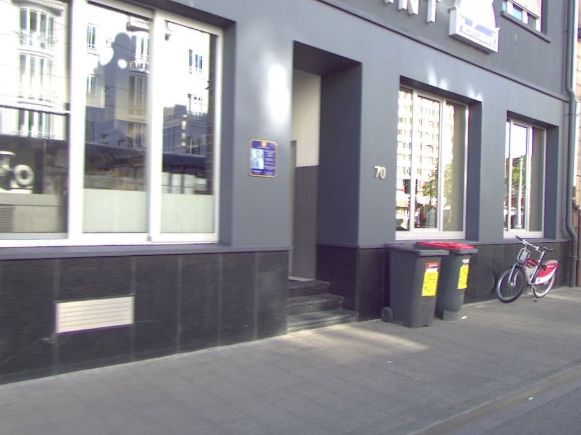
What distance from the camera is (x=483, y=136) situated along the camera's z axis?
9245 mm

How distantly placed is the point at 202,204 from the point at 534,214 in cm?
888

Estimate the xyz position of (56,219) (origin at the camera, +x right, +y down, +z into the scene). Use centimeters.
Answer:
(-217, 2, 486)

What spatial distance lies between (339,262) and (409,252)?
1008 millimetres

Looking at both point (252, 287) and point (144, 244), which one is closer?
point (144, 244)

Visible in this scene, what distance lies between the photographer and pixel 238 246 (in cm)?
567

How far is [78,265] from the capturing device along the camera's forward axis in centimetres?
451

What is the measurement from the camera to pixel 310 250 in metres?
7.91

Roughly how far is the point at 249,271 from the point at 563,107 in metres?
8.98

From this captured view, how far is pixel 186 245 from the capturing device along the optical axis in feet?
17.6

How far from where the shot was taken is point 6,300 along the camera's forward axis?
4.13 m

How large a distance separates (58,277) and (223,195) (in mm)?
1997

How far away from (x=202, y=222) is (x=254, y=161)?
0.86m

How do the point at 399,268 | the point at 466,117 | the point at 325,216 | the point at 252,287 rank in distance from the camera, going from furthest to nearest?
the point at 466,117 > the point at 325,216 > the point at 399,268 > the point at 252,287

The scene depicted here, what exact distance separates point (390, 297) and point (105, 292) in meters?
4.05

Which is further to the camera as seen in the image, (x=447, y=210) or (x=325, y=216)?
(x=447, y=210)

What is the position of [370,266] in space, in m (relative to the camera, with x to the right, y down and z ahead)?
(1.07, 0.64, 7.18)

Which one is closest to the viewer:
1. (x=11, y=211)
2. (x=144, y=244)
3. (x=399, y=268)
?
(x=11, y=211)

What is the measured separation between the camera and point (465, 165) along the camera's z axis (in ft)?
30.8

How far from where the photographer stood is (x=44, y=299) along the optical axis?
4.32 metres

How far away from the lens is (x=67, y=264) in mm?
4490

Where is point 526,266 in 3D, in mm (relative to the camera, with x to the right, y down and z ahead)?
(4180, 844, 9556)

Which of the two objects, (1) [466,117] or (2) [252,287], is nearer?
(2) [252,287]
